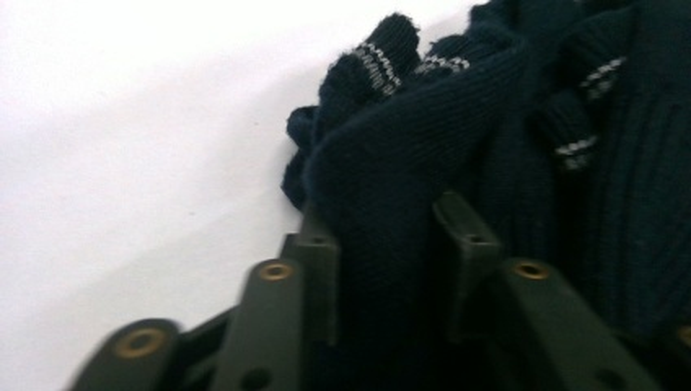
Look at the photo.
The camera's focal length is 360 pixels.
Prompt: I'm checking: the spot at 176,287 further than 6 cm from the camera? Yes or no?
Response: yes

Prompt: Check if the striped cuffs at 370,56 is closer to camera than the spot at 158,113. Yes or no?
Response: yes

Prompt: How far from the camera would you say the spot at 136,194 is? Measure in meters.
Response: 0.107

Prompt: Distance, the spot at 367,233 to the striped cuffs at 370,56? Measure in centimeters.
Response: 4.8

